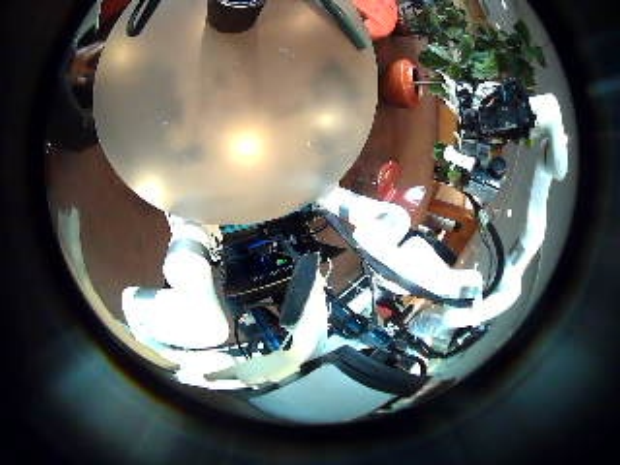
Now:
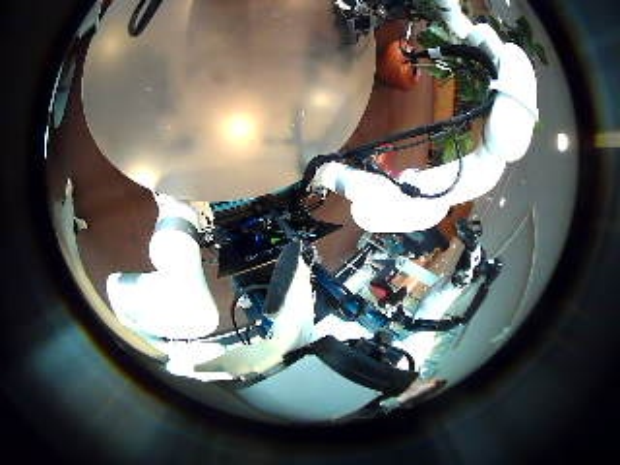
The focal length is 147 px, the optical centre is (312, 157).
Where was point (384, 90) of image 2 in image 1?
[387, 108]
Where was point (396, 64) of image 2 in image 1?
[398, 82]
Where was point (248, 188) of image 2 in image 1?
[258, 214]
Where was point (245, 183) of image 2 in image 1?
[254, 209]
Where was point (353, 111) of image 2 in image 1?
[357, 138]
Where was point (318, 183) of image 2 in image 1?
[323, 207]
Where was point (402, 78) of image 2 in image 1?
[404, 96]
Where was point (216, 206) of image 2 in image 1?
[225, 228]
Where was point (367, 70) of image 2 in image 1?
[369, 99]
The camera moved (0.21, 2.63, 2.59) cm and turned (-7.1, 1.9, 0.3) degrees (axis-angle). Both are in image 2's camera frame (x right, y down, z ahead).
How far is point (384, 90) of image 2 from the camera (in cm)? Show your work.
Same point in image 1: (387, 108)
Lens distortion: too large to triangulate
Depth ≈ 187.9 cm
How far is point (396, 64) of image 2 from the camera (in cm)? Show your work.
Same point in image 1: (398, 82)
Lens distortion: too large to triangulate
Depth ≈ 135.6 cm
